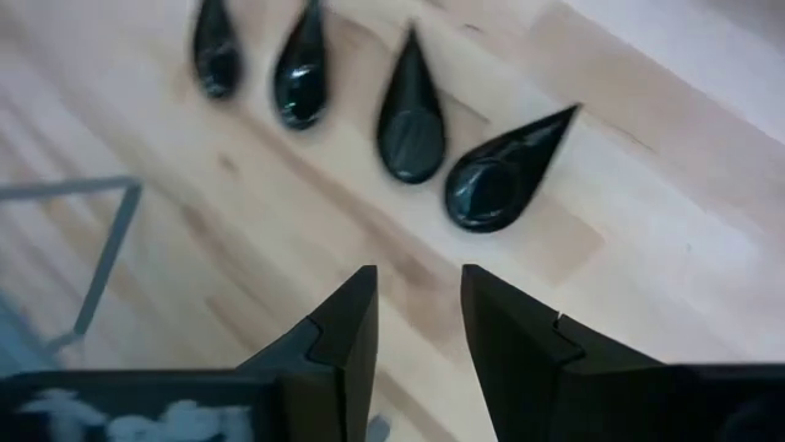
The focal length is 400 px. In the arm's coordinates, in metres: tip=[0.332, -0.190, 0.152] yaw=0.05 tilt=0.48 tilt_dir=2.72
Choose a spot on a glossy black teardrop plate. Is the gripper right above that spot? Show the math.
Glossy black teardrop plate: at (497, 173)
Spot straight below the gripper: (509, 217)
Offset right in the image: about -0.008 m
Offset up in the image: about 0.026 m
Image right, in the arm's axes = (cos(yaw), sin(yaw)) = (cos(0.05), sin(0.05)) = (0.999, 0.050)
Image up, in the arm's axes = (-sin(yaw), cos(yaw)) = (-0.050, 0.999)
Move = offset right * image right + offset up * image up = -0.008 * (0.999, 0.050) + 0.026 * (-0.050, 0.999) = (-0.009, 0.026) m
Goal = tip + move = (0.332, -0.190) + (-0.009, 0.026) = (0.323, -0.164) m
Length of the move = sqrt((-0.009)^2 + 0.026^2) = 0.028 m
Lined up (within 0.02 m)? 0.028 >= 0.02, so no
